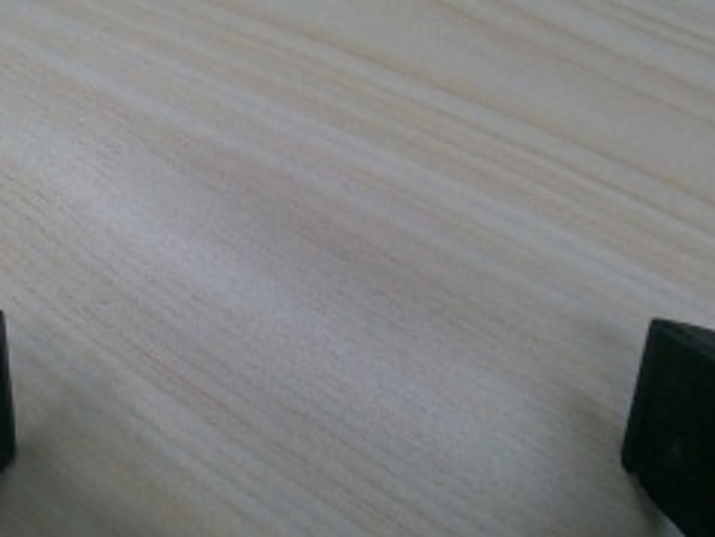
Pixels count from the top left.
| pixel column 327, row 321 camera depth | 10.8 cm |
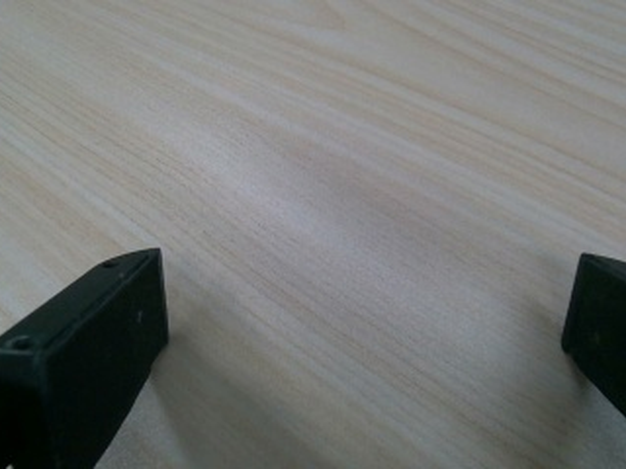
| pixel column 147, row 40 camera depth | 14.6 cm |
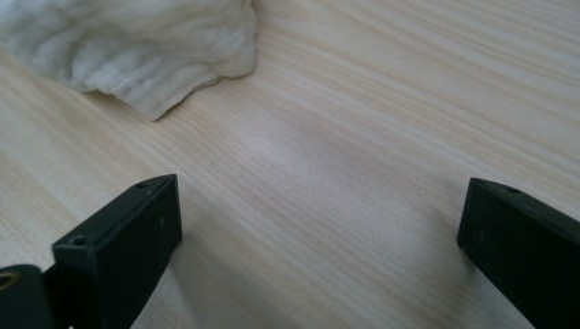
| pixel column 29, row 124 camera depth | 11.9 cm |
